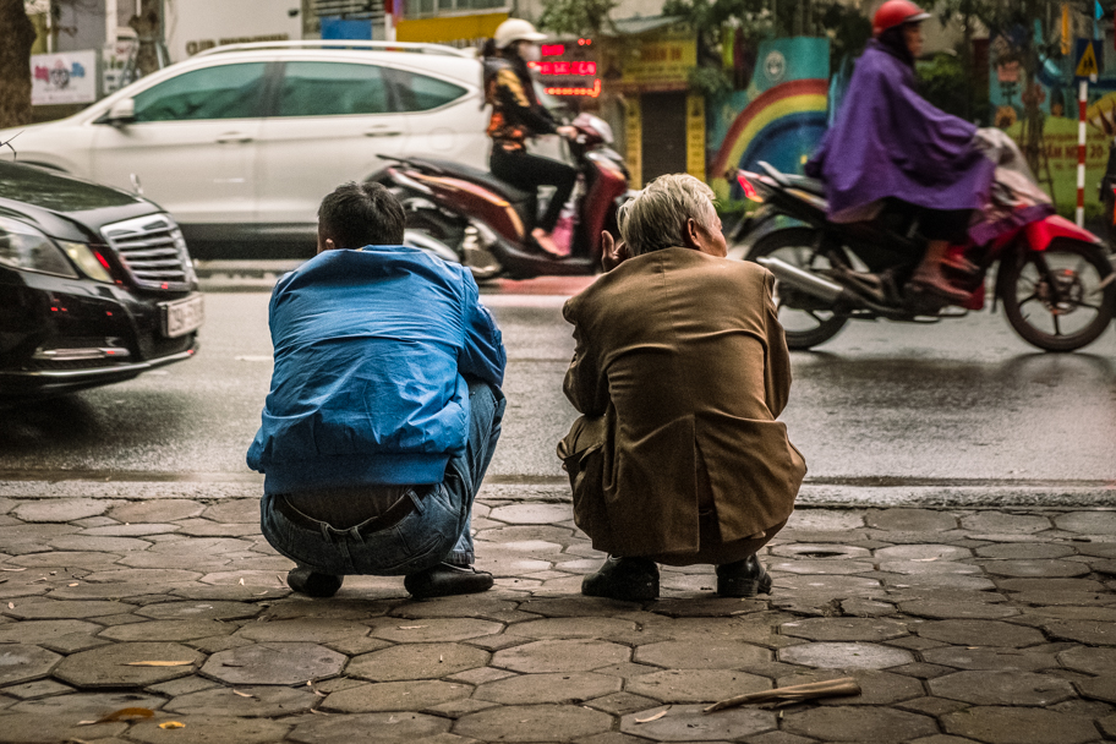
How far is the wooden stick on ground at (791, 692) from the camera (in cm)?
270.5
